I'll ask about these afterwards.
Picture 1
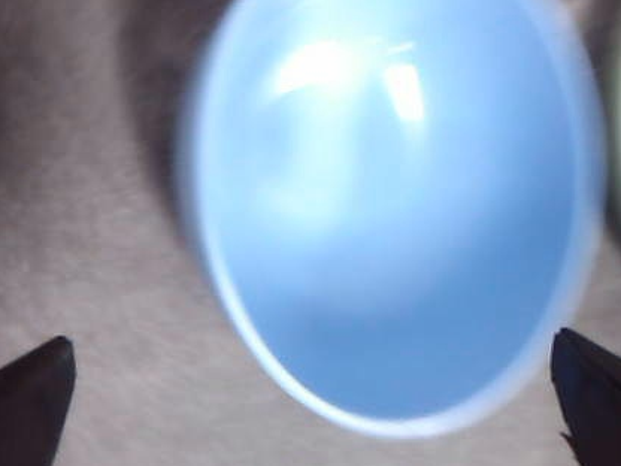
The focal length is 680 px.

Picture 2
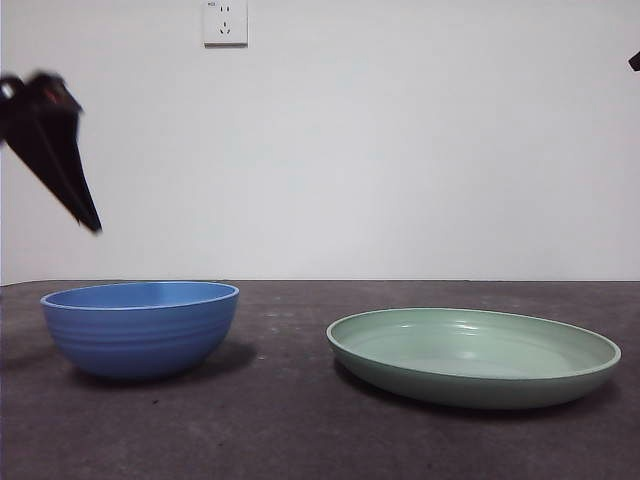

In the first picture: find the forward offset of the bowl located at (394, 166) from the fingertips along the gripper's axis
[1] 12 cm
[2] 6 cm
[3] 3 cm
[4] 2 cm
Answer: 1
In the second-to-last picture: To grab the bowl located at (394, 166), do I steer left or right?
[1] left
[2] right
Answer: 2
